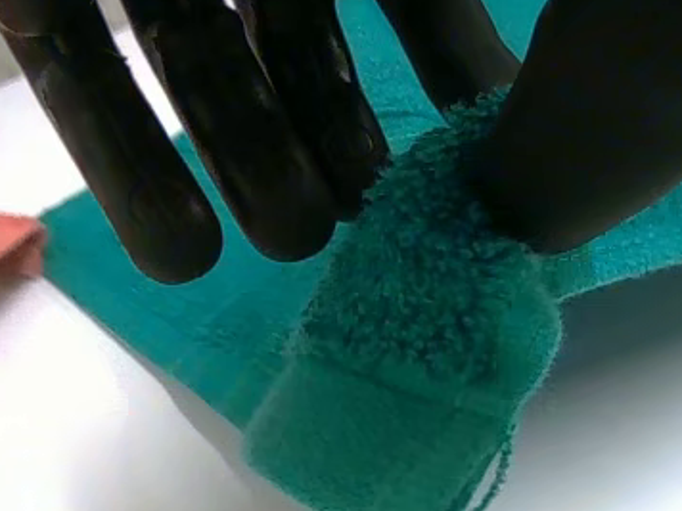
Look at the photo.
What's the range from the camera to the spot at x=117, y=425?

roughly 264 mm

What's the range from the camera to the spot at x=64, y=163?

roughly 468 mm

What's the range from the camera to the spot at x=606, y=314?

roughly 239 mm

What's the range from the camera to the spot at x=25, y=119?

roughly 564 mm

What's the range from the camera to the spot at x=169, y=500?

roughly 232 mm

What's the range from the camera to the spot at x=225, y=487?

roughly 230 mm

